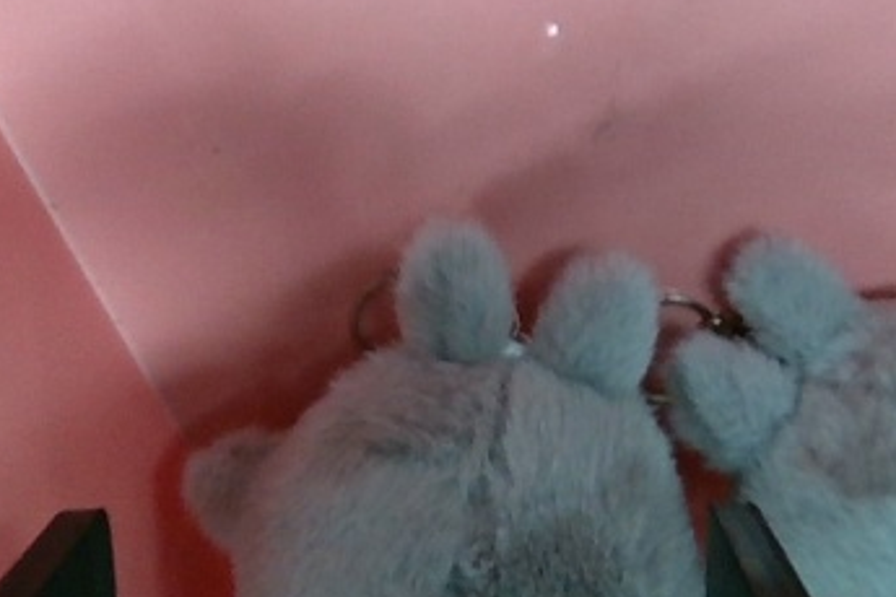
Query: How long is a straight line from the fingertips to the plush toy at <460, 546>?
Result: 0.4 in, roughly.
